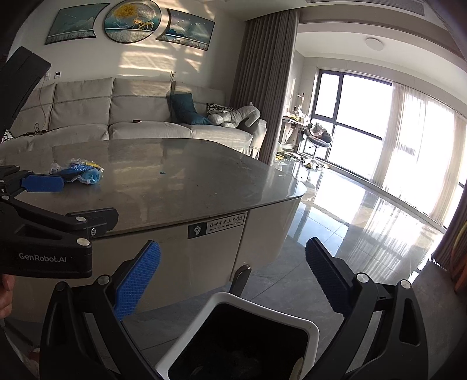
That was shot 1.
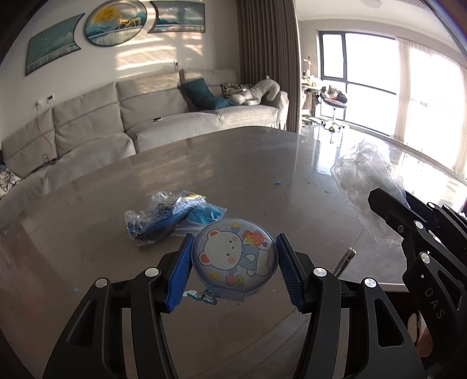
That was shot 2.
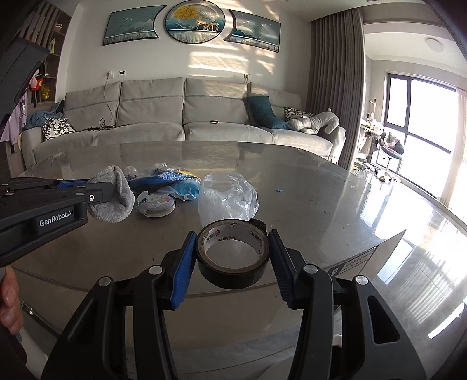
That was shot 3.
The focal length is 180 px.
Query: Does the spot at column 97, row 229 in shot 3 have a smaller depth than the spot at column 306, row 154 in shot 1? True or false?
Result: true
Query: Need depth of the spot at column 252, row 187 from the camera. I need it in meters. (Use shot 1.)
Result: 0.41
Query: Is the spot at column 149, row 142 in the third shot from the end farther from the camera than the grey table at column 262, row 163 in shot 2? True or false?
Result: true
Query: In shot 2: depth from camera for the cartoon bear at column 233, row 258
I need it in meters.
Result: 0.10
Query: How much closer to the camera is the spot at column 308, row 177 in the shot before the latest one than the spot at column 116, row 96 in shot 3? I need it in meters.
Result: 1.01
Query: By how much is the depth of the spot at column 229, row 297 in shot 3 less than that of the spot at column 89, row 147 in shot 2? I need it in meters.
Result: 0.77
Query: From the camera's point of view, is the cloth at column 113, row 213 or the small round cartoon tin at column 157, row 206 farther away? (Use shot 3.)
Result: small round cartoon tin
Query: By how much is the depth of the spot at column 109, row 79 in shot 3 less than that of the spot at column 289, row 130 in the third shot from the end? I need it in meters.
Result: 1.87
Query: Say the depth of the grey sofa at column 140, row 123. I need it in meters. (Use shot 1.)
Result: 1.29
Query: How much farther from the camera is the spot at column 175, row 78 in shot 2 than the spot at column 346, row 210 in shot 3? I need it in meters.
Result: 1.28
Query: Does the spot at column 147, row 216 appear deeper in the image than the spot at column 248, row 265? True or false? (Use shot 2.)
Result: true
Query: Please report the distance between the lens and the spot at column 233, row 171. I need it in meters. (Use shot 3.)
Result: 0.43
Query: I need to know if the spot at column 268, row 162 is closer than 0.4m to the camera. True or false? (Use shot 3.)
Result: false
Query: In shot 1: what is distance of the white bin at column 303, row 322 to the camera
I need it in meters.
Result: 0.23
